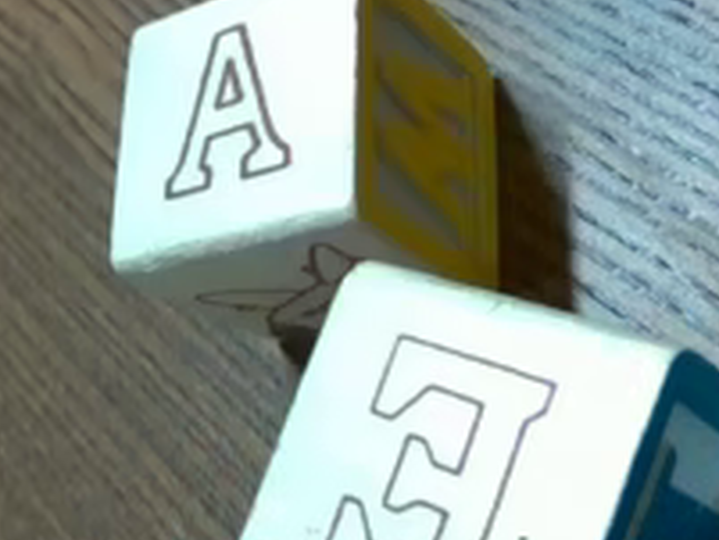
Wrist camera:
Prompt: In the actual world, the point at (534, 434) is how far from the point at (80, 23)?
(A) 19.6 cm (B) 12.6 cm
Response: (B)

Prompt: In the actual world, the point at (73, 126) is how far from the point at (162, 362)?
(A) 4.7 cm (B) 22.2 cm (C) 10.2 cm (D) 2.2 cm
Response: (A)

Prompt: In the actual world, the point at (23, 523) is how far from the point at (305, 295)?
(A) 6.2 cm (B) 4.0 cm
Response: (A)

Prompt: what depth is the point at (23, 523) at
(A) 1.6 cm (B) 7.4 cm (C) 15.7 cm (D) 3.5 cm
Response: (C)

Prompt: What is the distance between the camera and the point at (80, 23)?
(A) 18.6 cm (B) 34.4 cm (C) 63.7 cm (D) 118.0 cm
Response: (A)

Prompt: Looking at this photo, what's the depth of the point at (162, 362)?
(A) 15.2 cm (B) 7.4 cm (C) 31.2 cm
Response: (A)

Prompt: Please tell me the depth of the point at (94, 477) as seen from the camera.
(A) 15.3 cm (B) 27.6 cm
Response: (A)

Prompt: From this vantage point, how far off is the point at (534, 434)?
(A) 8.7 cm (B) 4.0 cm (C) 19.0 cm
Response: (A)

